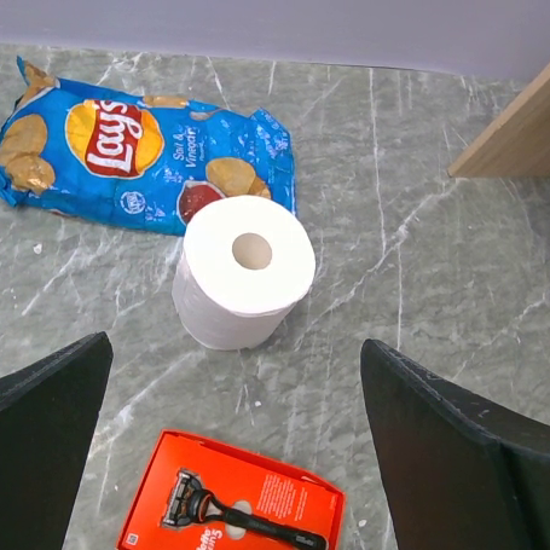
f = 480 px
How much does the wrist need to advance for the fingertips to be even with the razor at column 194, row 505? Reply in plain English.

The razor lies ahead of the gripper tips, along the gripper axis, by 2.8 centimeters.

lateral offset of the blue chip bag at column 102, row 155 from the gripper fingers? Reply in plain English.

The off-center distance of the blue chip bag from the gripper centerline is 14.7 centimeters to the left.

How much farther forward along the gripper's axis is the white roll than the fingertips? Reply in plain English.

The remaining forward travel before the fingers are even with the white roll is 19.7 centimeters.

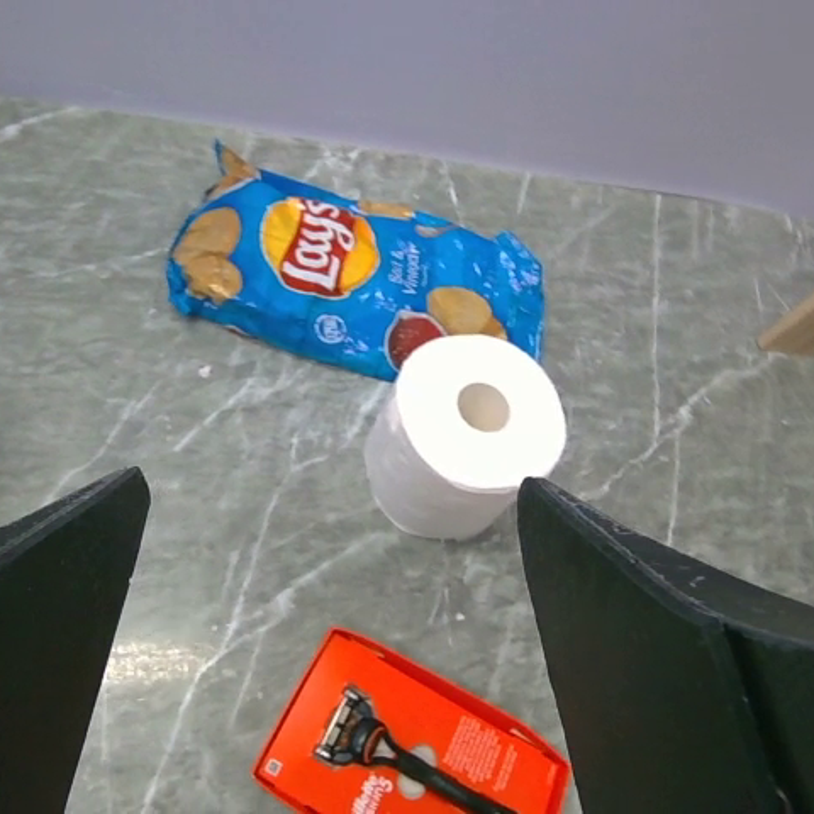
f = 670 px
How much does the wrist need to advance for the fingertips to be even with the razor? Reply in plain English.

The razor lies ahead of the gripper tips, along the gripper axis, by 1.9 centimeters.

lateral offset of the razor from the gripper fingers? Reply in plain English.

The off-center distance of the razor from the gripper centerline is 0.5 centimeters to the right.

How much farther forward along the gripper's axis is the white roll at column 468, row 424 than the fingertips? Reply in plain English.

The remaining forward travel before the fingers are even with the white roll at column 468, row 424 is 18.9 centimeters.

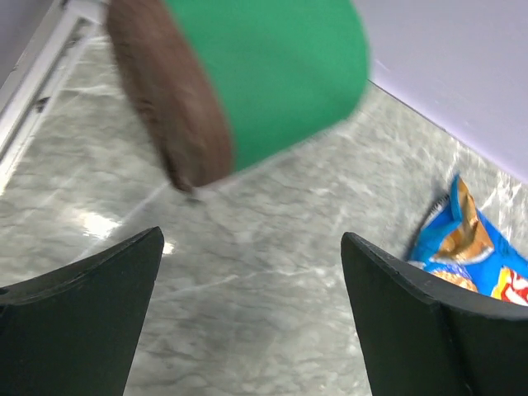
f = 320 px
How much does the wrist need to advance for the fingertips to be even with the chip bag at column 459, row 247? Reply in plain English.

The chip bag lies ahead of the gripper tips, along the gripper axis, by 6.0 centimeters.

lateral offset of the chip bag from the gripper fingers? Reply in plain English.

The off-center distance of the chip bag from the gripper centerline is 16.9 centimeters to the right.

